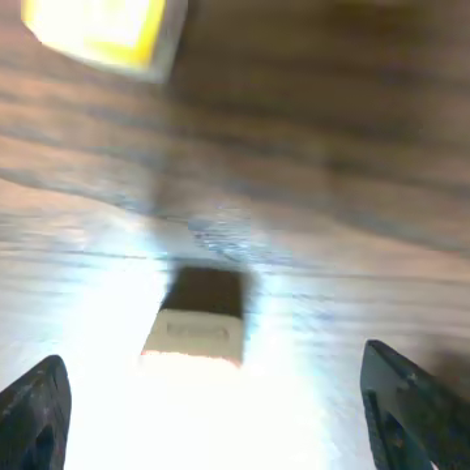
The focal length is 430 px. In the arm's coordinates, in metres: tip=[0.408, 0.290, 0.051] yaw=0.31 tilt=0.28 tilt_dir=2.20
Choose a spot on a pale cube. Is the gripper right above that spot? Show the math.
Pale cube: at (199, 320)
Where the gripper would land: (215, 331)
Offset right in the image ≈ -0.007 m
Offset up in the image ≈ -0.001 m
Image right, in the arm's axes = (cos(yaw), sin(yaw)) = (cos(0.31), sin(0.31)) = (0.952, 0.305)
Image up, in the arm's axes = (-sin(yaw), cos(yaw)) = (-0.305, 0.952)
Move = offset right × image right + offset up × image up = -0.007 × (0.952, 0.305) + (-0.001) × (-0.305, 0.952) = (-0.006, -0.003) m
New position = tip + move = (0.408, 0.290) + (-0.006, -0.003) = (0.402, 0.287) m
Length of the move = √((-0.006)² + (-0.003)²) = 0.007 m
Lined up (within 0.02 m)? 0.007 < 0.02, so yes
